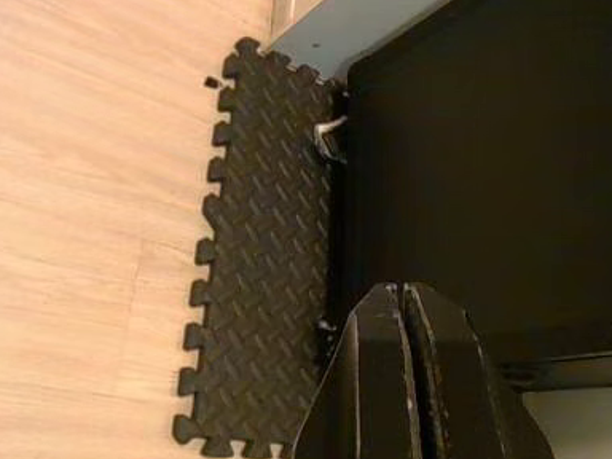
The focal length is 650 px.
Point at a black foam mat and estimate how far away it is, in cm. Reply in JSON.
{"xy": [265, 278], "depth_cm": 85.5}
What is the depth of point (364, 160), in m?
0.89
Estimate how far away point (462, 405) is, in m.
0.07
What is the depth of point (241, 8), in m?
0.97
